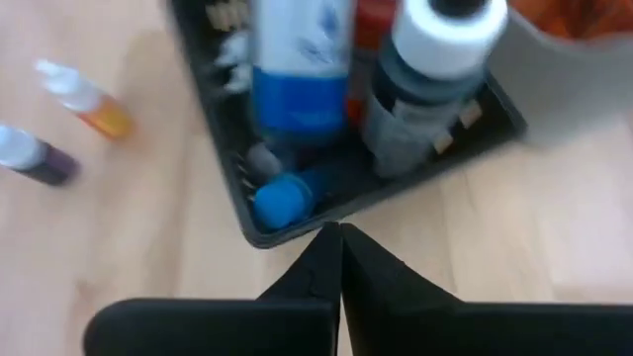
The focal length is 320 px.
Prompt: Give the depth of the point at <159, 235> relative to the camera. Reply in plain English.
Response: Maybe 6.4 inches.

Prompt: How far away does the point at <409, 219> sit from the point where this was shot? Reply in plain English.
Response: Somewhere near 6.5 inches.

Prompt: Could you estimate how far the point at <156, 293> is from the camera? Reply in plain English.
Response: Roughly 6.1 inches.

